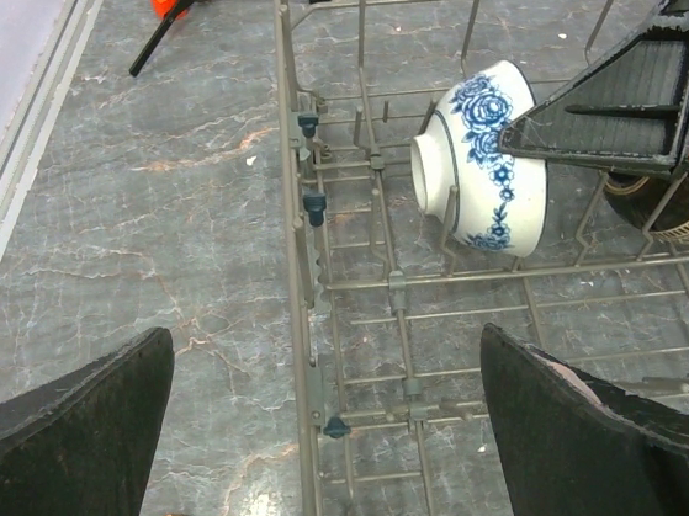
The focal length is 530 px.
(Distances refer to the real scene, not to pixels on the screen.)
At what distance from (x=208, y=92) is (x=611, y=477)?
18.81 inches

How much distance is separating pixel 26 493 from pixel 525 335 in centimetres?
35.6

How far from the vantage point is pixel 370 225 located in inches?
16.67

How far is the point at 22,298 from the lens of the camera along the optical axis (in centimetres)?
39.6

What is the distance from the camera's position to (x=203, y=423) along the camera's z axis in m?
0.35

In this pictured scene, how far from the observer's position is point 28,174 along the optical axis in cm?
44.8

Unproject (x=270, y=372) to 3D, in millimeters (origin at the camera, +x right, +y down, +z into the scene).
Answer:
(-52, 80, 371)

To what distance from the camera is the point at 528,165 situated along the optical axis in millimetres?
278

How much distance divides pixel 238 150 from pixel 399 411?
0.26 meters

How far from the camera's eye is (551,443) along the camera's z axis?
0.10 m

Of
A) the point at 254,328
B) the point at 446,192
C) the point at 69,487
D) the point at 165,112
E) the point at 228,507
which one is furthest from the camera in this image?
the point at 165,112

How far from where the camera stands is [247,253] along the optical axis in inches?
16.28

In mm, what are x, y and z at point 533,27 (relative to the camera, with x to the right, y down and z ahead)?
(183, -224, 527)

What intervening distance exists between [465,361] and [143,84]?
0.38 meters

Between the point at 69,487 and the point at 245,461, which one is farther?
the point at 245,461

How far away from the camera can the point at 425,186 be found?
0.32 m

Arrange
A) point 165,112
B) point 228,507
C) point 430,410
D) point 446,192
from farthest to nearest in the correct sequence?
point 165,112
point 430,410
point 228,507
point 446,192

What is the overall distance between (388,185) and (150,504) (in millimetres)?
292

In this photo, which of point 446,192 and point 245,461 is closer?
point 446,192

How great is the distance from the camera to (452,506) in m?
0.33

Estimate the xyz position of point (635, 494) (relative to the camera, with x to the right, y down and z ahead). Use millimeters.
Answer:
(40, 33, 73)

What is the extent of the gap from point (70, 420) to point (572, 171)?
442mm

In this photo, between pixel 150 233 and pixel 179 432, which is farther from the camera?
pixel 150 233
